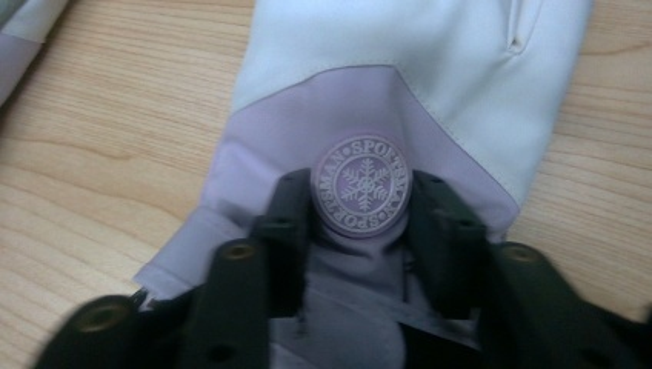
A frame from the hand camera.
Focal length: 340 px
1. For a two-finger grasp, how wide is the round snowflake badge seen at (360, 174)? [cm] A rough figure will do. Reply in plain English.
Edge to edge, the round snowflake badge seen at (360, 174) spans 3 centimetres.
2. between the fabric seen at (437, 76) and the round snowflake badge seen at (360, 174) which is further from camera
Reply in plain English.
As for the fabric seen at (437, 76) and the round snowflake badge seen at (360, 174), the farther away is the fabric.
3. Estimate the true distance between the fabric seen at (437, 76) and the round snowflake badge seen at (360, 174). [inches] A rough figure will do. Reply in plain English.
The vector from the fabric seen at (437, 76) to the round snowflake badge seen at (360, 174) has a length of 2 inches.
